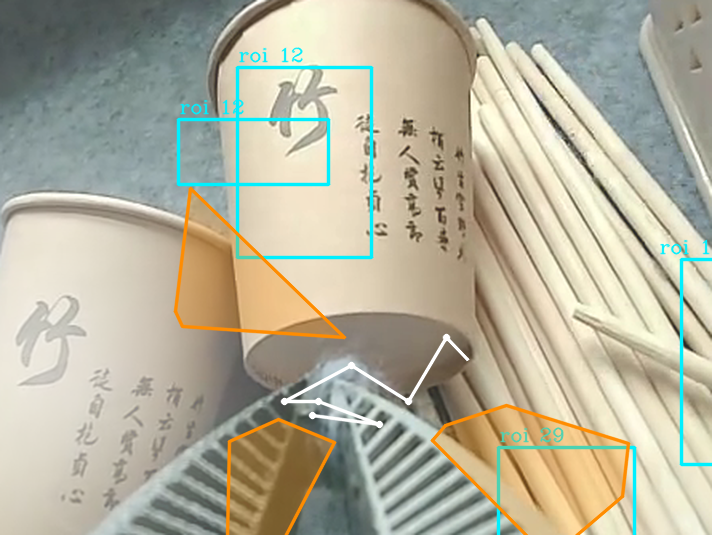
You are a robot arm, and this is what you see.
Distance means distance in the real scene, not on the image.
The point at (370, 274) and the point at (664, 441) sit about 8.0 cm from each other.
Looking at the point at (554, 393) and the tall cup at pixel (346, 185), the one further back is the point at (554, 393).
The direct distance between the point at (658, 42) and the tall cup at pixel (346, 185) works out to 12.4 cm.
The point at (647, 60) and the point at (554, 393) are 11.4 cm apart.
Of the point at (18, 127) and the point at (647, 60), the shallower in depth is the point at (647, 60).
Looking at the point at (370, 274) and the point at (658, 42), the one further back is the point at (658, 42).
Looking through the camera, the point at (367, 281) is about 14.7 cm away.
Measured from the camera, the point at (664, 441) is 16.5 cm away.
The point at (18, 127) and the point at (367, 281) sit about 24.8 cm from each other.
